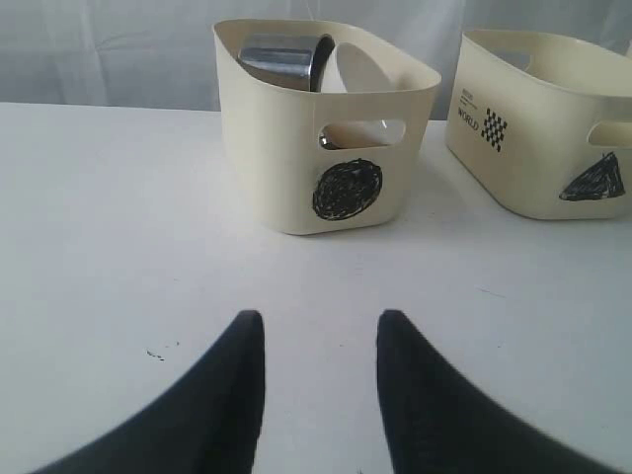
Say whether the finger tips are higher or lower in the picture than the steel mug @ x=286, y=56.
Lower
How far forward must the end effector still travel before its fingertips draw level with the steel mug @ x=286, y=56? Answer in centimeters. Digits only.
34
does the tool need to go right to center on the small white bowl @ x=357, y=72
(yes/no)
Yes
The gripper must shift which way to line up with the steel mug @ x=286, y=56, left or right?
left
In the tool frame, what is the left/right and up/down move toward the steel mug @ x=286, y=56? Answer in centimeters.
left: 3, then up: 5
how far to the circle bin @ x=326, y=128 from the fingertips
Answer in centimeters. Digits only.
31
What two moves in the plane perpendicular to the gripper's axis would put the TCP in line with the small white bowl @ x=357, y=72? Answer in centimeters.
right: 4, then up: 4
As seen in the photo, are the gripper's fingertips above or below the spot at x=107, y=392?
Above
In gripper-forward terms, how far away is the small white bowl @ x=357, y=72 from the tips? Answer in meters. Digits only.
0.35
